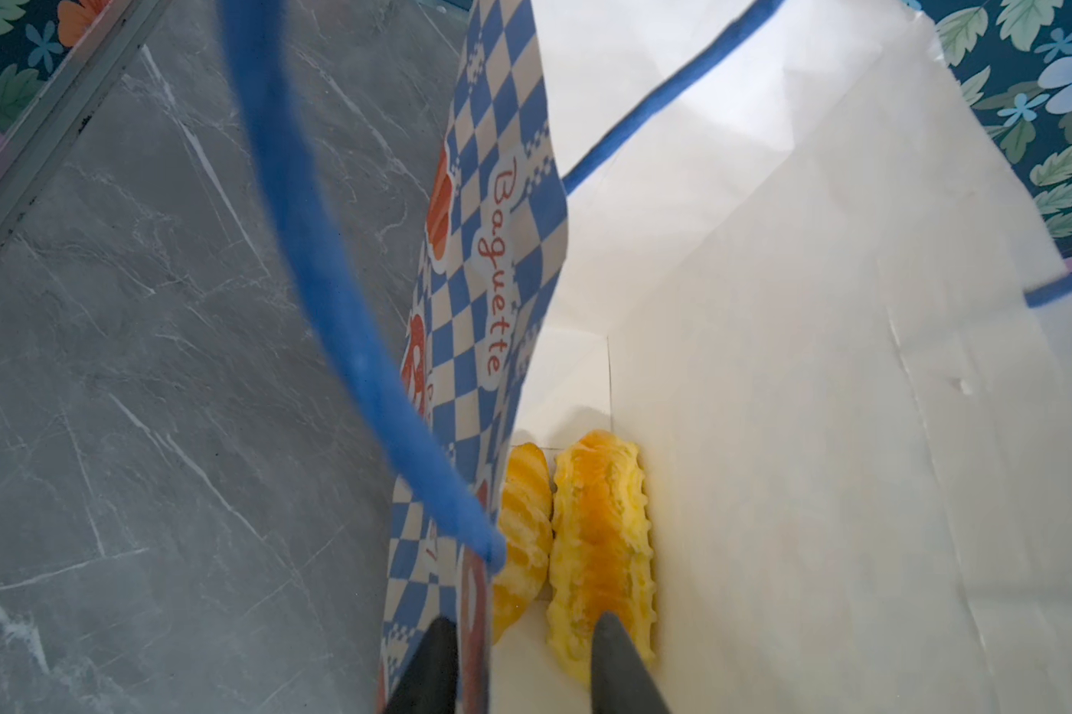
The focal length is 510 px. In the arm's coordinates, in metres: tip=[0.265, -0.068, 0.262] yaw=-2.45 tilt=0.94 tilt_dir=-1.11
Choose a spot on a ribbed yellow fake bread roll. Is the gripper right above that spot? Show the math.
Ribbed yellow fake bread roll: pixel (601, 577)
Going straight down, the gripper lands at: (402, 619)
Error right in the image ~ 0.105 m
Error up in the image ~ 0.019 m
Image right, in the arm's axes = (cos(yaw), sin(yaw)) = (cos(-2.45), sin(-2.45)) = (-0.770, -0.638)
Image up, in the arm's axes = (-sin(yaw), cos(yaw)) = (0.638, -0.770)
Move = error right * image right + error up * image up = 0.105 * (-0.770, -0.638) + 0.019 * (0.638, -0.770) = (-0.069, -0.082) m
New position = tip + move = (0.265, -0.068) + (-0.069, -0.082) = (0.196, -0.150) m
Length of the move = sqrt((-0.069)**2 + (-0.082)**2) = 0.107 m
Lined up (within 0.02 m)? 0.107 >= 0.02, so no
